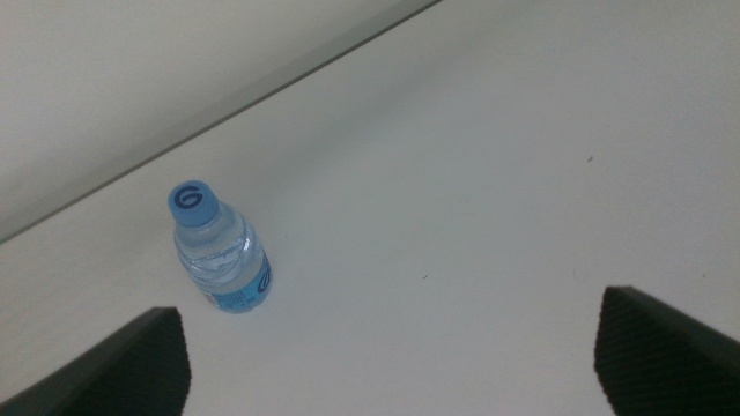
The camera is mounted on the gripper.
The bottle at x=222, y=255 is approximately 6.2 centimeters in width.
